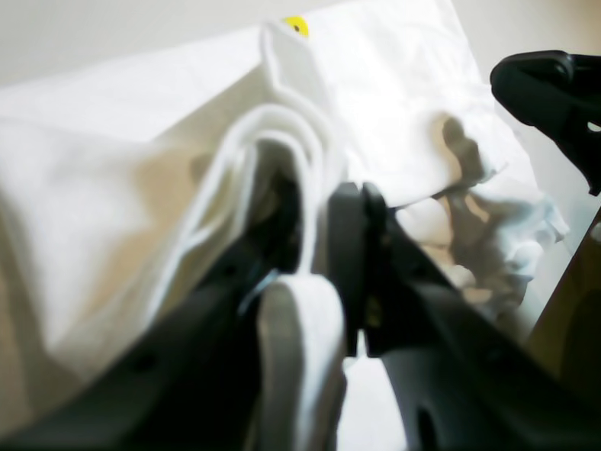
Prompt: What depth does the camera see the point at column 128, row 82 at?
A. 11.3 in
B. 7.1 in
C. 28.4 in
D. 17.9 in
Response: B. 7.1 in

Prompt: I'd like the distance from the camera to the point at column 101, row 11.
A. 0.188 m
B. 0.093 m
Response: A. 0.188 m

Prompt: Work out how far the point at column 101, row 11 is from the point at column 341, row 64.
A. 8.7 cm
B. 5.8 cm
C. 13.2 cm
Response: C. 13.2 cm

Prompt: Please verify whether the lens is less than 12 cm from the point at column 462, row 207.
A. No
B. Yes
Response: A. No

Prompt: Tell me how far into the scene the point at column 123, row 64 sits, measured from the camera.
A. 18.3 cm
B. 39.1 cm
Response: A. 18.3 cm

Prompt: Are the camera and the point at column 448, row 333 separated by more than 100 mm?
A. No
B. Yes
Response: A. No

